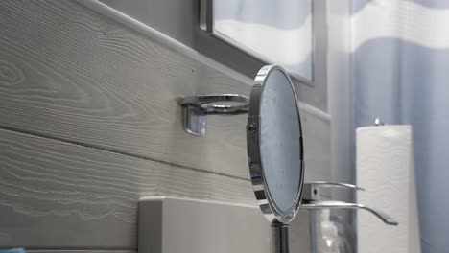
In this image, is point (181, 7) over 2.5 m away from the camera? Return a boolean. False
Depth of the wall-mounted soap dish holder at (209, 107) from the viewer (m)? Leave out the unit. 1.29
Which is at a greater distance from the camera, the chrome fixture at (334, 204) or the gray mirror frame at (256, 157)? chrome fixture
